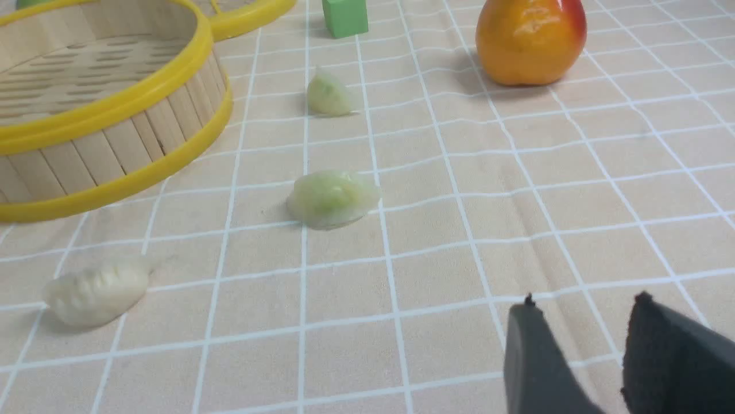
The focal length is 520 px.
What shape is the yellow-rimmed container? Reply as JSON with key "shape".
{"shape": "round"}
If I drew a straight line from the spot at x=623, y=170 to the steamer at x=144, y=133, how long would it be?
About 31 cm
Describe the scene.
A light cloth with a white grid pattern covers the surface, with three pale, dumpling-like items lying on it. A round container with a yellow rim is at the left, and a shiny orange-red object and a green block are at the top. Dark gripper fingers reach in at the bottom right.
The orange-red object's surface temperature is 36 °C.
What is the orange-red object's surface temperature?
36 °C
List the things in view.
Yellow-rimmed round basket, three pale lumpy items, orange-red round object, green block, checked cloth, dark gripper fingers
